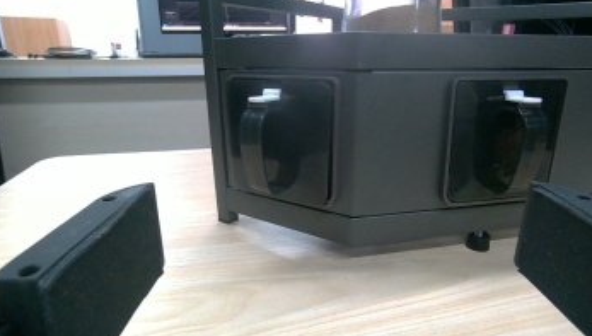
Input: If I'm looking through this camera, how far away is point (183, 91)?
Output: 59.8 inches
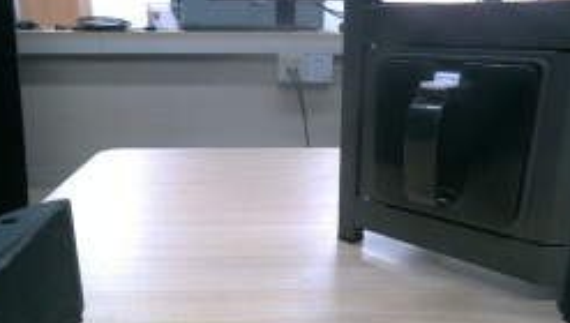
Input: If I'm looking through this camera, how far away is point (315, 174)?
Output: 13.9 inches
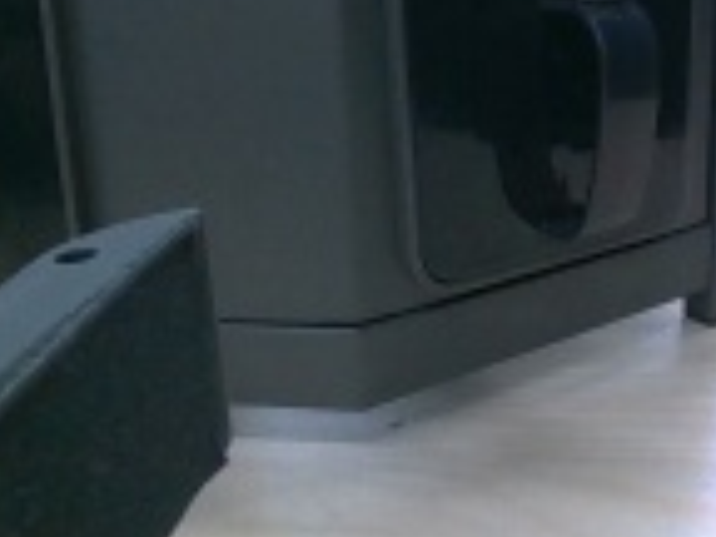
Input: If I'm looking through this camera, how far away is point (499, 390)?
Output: 9.0 inches
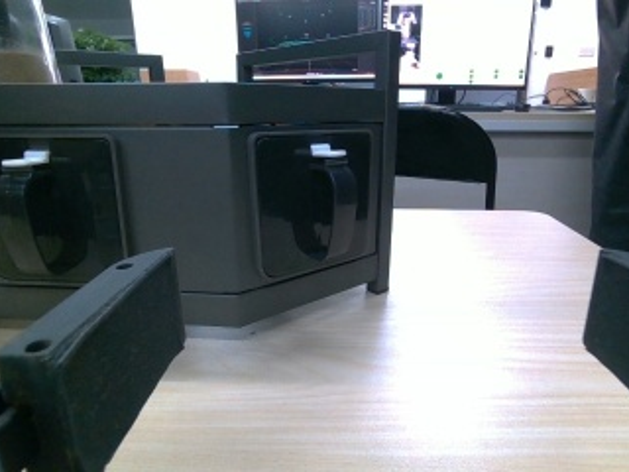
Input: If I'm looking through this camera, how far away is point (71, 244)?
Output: 7.7 inches
